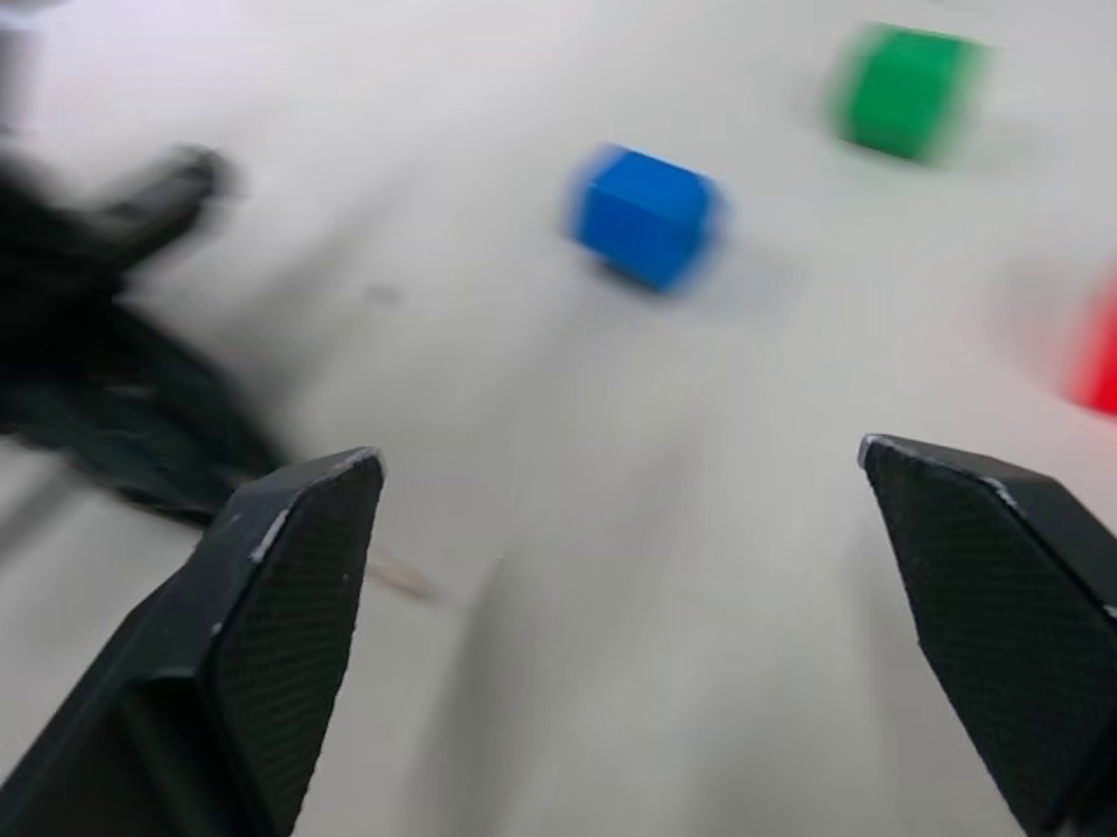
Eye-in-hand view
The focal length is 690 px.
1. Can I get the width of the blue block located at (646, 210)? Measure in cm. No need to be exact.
about 3 centimeters
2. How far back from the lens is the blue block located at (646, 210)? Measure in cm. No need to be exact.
about 16 centimeters
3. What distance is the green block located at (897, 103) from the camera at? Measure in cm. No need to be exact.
about 19 centimeters
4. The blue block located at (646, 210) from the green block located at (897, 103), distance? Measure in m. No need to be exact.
about 0.09 meters
